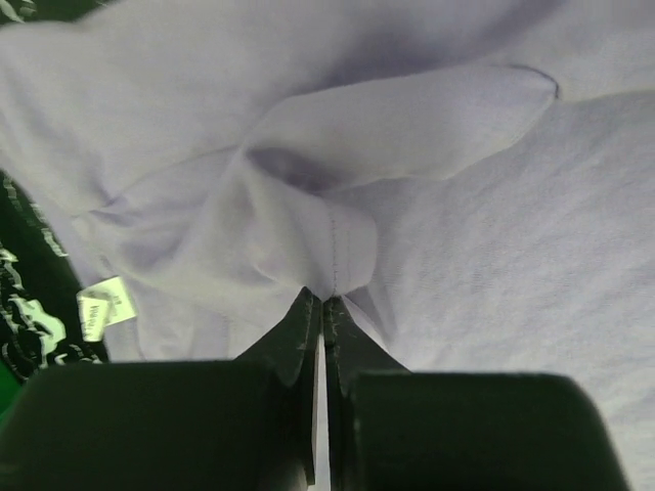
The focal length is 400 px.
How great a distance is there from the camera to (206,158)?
0.580ft

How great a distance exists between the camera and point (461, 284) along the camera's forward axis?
181mm

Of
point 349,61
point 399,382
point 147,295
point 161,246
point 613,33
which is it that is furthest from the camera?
point 147,295

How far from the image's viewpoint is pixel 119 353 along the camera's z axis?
0.785 feet

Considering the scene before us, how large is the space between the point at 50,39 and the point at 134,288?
12.3cm

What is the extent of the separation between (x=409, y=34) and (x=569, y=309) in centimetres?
13.4

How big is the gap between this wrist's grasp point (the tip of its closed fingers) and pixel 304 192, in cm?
4.6

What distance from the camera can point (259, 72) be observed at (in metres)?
0.161

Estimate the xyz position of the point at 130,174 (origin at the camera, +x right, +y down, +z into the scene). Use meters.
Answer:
(-0.094, -0.035, 0.188)

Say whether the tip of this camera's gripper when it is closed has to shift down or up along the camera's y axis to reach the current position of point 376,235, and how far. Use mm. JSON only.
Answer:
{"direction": "up", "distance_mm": 25}

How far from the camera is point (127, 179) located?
0.189 m

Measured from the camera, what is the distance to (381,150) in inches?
5.51

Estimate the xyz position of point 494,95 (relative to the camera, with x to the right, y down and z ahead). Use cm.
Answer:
(5.0, -4.7, 12.0)

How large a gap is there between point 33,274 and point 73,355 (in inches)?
2.23

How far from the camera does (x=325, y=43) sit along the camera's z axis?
15.4 cm

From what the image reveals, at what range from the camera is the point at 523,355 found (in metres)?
0.187

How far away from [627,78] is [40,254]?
0.936 ft

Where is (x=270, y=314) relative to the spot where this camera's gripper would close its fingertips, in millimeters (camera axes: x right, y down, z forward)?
(-27, 13, 51)

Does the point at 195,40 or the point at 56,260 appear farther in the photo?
the point at 56,260

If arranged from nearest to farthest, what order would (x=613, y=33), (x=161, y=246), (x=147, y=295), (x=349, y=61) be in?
1. (x=613, y=33)
2. (x=349, y=61)
3. (x=161, y=246)
4. (x=147, y=295)

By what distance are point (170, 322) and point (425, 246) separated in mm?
147

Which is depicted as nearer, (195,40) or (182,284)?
(195,40)

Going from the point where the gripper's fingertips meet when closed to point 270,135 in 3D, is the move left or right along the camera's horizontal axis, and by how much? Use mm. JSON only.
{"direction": "left", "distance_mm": 20}

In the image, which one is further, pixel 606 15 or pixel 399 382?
pixel 606 15

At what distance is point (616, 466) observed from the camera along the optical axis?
0.098 ft

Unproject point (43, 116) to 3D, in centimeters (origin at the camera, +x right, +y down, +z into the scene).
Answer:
(-12.6, -5.9, 17.5)
